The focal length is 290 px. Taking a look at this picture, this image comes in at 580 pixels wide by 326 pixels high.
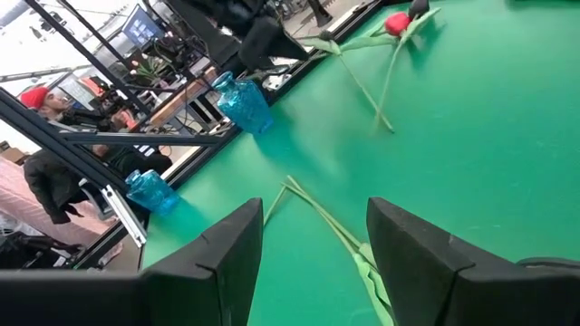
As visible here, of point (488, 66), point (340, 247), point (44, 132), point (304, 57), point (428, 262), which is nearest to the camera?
point (428, 262)

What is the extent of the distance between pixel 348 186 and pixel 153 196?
1.362 ft

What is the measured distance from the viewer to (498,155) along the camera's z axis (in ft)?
0.817

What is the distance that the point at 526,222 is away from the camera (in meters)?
0.202

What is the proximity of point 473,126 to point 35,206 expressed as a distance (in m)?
3.353

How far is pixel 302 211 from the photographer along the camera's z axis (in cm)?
35.3

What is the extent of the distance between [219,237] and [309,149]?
372 millimetres

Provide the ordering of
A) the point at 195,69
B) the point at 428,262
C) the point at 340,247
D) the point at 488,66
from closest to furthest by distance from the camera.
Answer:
the point at 428,262, the point at 340,247, the point at 488,66, the point at 195,69

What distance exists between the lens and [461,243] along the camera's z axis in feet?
0.227

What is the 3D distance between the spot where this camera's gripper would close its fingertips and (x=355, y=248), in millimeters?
181

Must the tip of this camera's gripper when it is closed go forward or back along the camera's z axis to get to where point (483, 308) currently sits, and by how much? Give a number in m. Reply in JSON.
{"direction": "back", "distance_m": 0.057}

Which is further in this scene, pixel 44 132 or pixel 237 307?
pixel 44 132

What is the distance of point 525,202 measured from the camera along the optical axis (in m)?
0.211

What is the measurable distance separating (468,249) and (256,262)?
0.058m

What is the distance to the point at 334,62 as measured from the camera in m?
0.624

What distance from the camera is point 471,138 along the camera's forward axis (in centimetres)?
27.9

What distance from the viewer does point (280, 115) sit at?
0.598m

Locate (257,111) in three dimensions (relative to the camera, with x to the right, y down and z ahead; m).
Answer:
(-0.060, -0.094, 0.572)

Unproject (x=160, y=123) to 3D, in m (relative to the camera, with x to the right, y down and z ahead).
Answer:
(-0.804, -0.232, 1.850)

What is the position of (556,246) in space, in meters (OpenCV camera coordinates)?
(0.167, 0.054, 0.183)

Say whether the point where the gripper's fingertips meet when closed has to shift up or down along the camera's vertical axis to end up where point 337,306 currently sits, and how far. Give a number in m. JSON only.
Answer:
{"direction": "down", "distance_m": 0.103}

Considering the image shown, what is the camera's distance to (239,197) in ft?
1.522

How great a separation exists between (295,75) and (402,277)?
24.86 inches

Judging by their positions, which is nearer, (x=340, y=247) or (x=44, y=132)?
(x=340, y=247)

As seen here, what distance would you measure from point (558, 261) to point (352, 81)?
15.42 inches

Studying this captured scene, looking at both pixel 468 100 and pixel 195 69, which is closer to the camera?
pixel 468 100

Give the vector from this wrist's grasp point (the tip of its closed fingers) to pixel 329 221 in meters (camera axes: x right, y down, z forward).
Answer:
(0.032, 0.045, 0.200)
